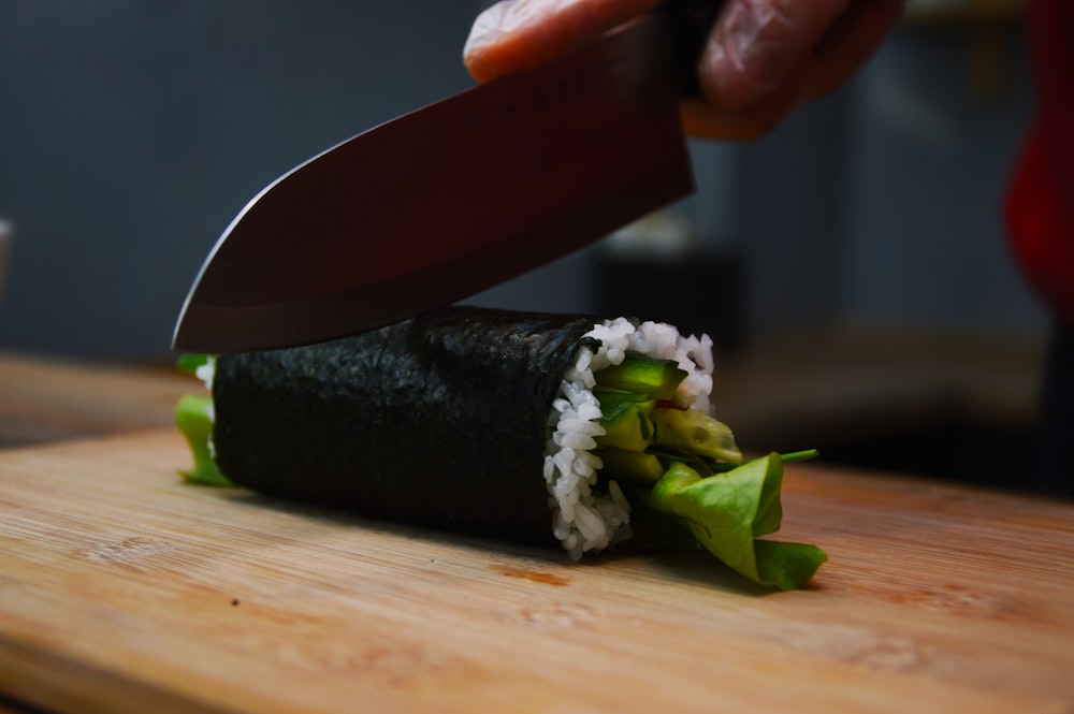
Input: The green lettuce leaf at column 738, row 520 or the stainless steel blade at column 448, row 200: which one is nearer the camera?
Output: The green lettuce leaf
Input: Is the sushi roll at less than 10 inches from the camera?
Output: Nope
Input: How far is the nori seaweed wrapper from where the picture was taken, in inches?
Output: 20.9 inches
